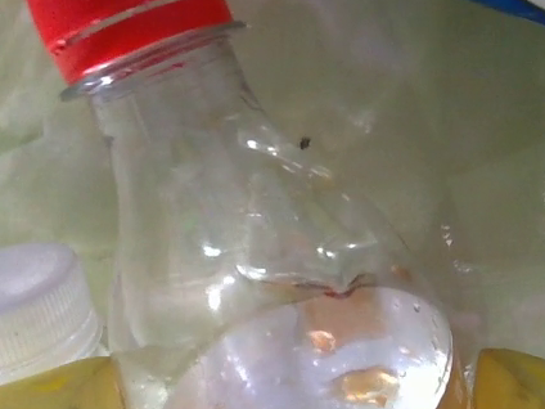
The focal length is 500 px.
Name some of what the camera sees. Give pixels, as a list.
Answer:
- white-capped clear bottle (3, 310)

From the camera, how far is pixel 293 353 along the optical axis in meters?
0.089

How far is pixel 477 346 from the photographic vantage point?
122 millimetres

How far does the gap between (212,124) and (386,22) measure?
40mm

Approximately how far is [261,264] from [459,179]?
4.7cm

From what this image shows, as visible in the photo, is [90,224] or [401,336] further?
[90,224]

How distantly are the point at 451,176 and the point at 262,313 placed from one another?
0.050 metres

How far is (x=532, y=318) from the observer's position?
11.6 cm

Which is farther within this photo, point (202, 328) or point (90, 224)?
point (90, 224)

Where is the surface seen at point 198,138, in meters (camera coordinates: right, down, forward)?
(-0.015, -0.013, 0.101)

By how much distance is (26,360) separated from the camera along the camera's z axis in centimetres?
10.3

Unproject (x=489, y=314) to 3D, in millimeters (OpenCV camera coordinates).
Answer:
(51, 26, 118)

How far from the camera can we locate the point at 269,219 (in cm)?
9.7

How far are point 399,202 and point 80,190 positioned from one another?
8.0 centimetres

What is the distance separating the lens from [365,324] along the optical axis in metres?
0.090

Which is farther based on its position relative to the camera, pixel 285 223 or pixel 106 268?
pixel 106 268

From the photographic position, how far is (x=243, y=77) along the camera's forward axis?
0.352 ft

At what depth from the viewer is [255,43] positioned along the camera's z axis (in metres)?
0.104
